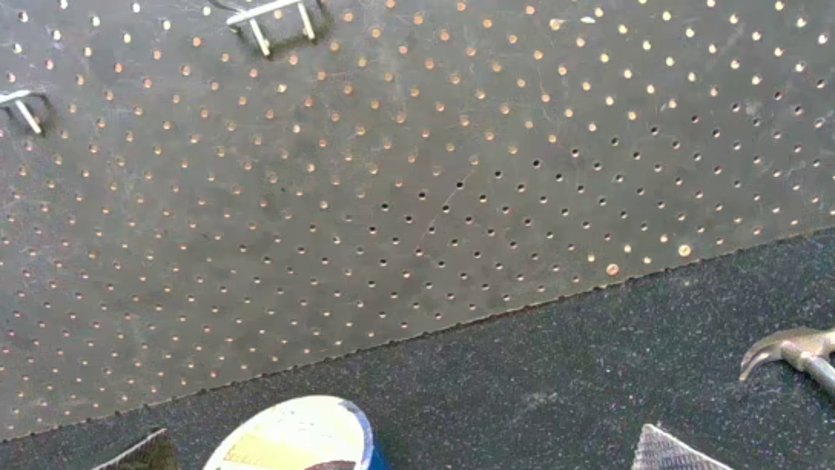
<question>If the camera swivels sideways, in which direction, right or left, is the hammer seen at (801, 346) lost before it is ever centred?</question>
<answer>left</answer>
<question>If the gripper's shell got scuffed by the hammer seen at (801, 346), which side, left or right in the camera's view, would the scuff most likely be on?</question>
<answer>right</answer>
